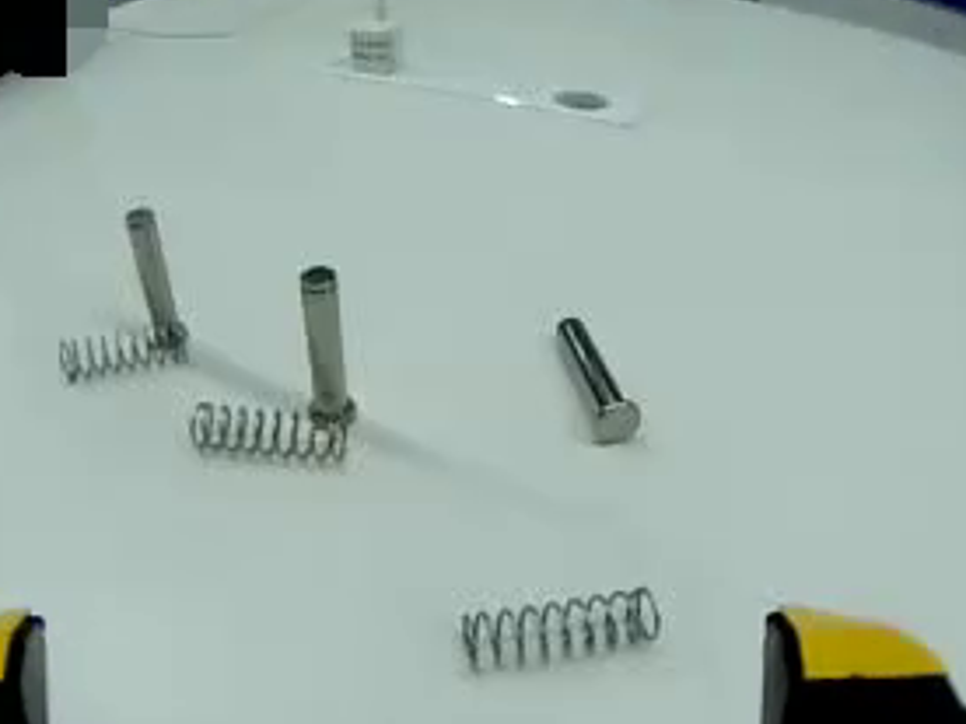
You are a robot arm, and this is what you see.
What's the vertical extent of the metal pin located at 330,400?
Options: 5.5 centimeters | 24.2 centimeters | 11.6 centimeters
5.5 centimeters
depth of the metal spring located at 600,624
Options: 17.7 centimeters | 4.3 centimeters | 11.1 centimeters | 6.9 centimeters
17.7 centimeters
